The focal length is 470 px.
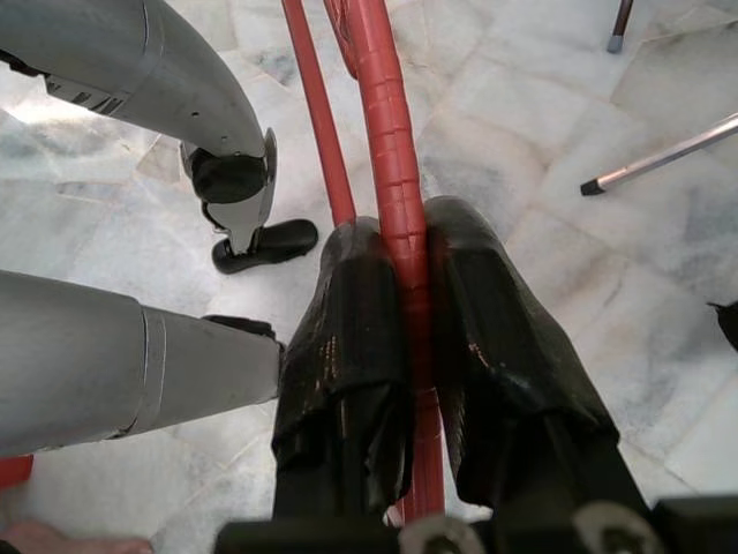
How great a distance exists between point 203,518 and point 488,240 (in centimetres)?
80.6

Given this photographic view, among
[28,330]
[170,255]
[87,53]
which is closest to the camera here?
[28,330]

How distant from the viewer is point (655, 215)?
2.664ft

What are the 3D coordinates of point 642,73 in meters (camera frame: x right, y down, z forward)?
(0.534, -0.392, 0.895)

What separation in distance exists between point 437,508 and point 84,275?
92.7 cm

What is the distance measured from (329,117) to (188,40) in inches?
12.31

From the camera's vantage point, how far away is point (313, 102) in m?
0.108

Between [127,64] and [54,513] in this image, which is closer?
[127,64]

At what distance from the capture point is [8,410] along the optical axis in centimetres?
20.7

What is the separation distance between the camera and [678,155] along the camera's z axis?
0.718m

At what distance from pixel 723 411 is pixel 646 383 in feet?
0.387

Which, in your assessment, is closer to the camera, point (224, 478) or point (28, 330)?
point (28, 330)

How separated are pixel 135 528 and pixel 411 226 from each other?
856 mm

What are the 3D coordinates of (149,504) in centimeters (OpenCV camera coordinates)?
(-35.3, 37.0, 73.2)

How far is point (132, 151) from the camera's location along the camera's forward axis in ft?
2.965

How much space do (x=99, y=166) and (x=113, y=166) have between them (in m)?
0.029

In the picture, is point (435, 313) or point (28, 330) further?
point (28, 330)

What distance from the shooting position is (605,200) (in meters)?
0.824

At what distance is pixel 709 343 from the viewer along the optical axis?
2.449 ft

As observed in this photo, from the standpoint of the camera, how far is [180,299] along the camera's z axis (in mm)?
813

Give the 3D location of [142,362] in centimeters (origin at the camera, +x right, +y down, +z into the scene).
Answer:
(-13.1, 5.1, 26.3)

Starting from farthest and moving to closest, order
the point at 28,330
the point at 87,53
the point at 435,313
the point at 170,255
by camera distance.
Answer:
the point at 170,255 > the point at 87,53 > the point at 28,330 > the point at 435,313

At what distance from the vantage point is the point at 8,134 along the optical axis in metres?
0.937
